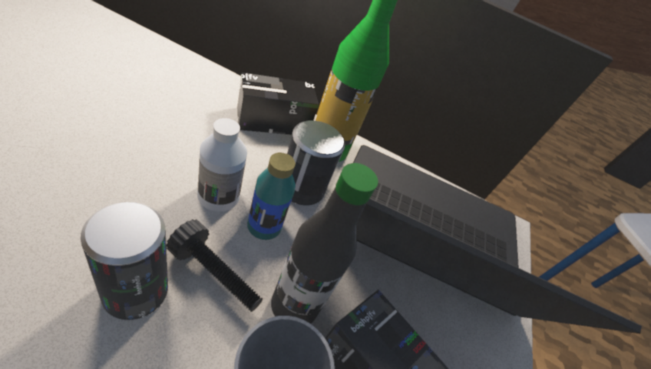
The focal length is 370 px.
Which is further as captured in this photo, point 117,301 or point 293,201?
point 293,201

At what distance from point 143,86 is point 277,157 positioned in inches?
14.15

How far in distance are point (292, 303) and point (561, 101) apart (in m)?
0.74

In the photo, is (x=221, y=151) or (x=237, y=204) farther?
(x=237, y=204)

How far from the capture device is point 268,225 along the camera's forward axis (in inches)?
18.70

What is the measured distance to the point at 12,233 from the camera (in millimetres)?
412

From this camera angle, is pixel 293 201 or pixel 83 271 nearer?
pixel 83 271

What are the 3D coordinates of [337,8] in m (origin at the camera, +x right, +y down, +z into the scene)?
(0.028, -0.410, 0.859)

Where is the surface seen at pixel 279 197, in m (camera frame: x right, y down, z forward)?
(-0.055, 0.016, 0.437)

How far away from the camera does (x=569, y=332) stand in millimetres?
1340

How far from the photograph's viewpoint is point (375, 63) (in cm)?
51.1

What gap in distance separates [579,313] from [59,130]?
683mm

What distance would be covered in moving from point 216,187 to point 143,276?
0.16m

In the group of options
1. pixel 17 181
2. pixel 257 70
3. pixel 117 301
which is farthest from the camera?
pixel 257 70

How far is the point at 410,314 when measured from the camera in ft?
1.59

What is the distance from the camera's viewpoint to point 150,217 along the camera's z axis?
33.6cm

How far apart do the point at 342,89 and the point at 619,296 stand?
5.494ft

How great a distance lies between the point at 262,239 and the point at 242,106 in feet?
0.74

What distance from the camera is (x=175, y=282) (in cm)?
42.7

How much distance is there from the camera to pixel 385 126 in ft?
3.28

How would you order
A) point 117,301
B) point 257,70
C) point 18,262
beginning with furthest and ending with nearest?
1. point 257,70
2. point 18,262
3. point 117,301

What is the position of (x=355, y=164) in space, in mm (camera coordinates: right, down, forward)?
(24, -16, 297)

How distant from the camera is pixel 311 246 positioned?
32.9 cm
